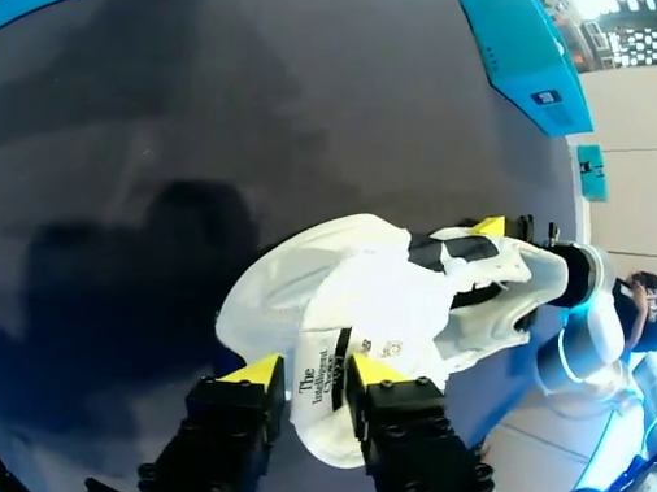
The distance from the camera to the surface at (340, 453) is 0.103 m.
From where the picture was taken, the surface at (512, 422) is about 1.678 m away.
In the depth comparison of the surface at (235, 427) and the surface at (461, 122), the closer one is the surface at (235, 427).
Measured point to point, the surface at (512, 422) and the surface at (340, 453) are 2.738 m apart.
In this image, the depth of the surface at (310, 110) is roughly 0.187 m.
Of the surface at (264, 417) and the surface at (288, 295), the camera is closer to the surface at (264, 417).
The surface at (310, 110) and the surface at (264, 417) sit about 0.193 m from each other.
The surface at (235, 427) and the surface at (461, 122) sit about 0.347 m from each other.
